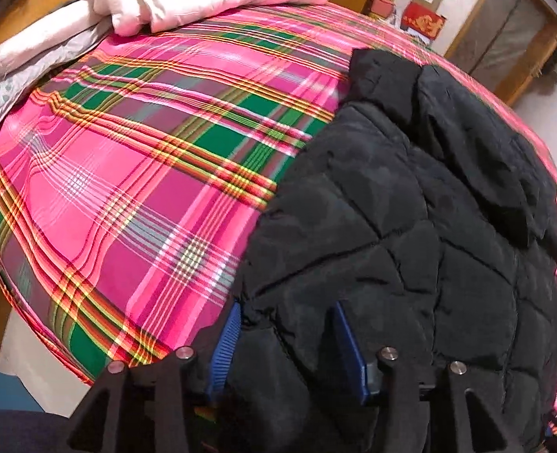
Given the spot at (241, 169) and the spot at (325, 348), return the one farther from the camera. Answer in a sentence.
Of the spot at (241, 169) and the spot at (325, 348), the more distant from the viewpoint is the spot at (241, 169).
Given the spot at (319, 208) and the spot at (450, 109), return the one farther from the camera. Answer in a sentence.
Of the spot at (319, 208) and the spot at (450, 109), the more distant from the viewpoint is the spot at (450, 109).
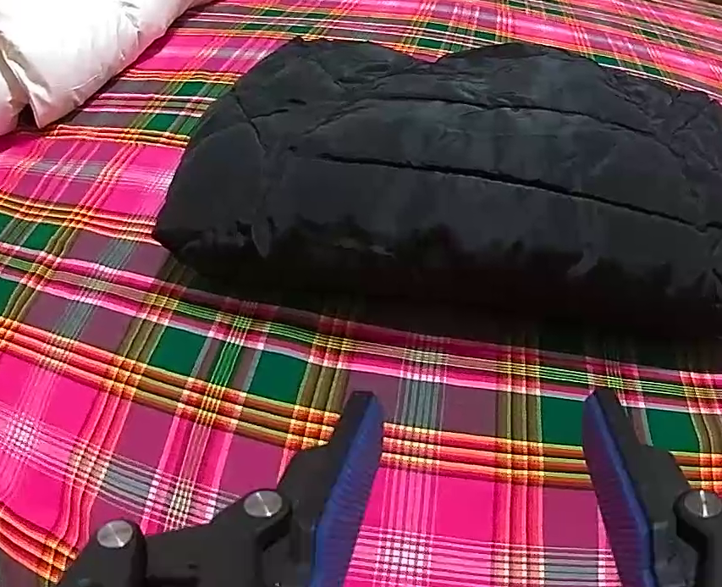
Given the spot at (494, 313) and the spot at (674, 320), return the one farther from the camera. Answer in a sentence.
Of the spot at (494, 313) and the spot at (674, 320), the more distant from the viewpoint is the spot at (494, 313).
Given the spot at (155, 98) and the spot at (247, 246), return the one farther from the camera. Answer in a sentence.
Of the spot at (155, 98) and the spot at (247, 246), the more distant from the viewpoint is the spot at (155, 98).
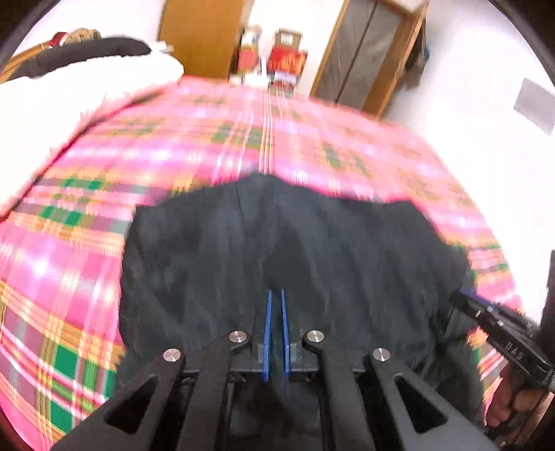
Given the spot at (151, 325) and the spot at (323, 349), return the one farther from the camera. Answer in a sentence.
Of the spot at (151, 325) and the spot at (323, 349), the more distant from the viewpoint is the spot at (151, 325).
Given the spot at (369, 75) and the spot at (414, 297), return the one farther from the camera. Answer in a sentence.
Of the spot at (369, 75) and the spot at (414, 297), the more distant from the viewpoint is the spot at (369, 75).
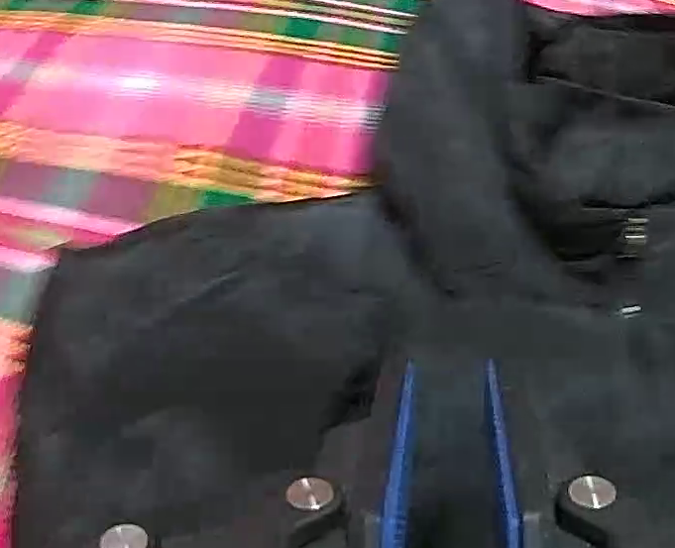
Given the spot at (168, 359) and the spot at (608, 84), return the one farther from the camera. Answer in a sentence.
Of the spot at (168, 359) and the spot at (608, 84), the more distant from the viewpoint is the spot at (608, 84).
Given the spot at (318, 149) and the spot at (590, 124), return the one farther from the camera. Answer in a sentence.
Of the spot at (318, 149) and the spot at (590, 124), the more distant from the viewpoint is the spot at (318, 149).
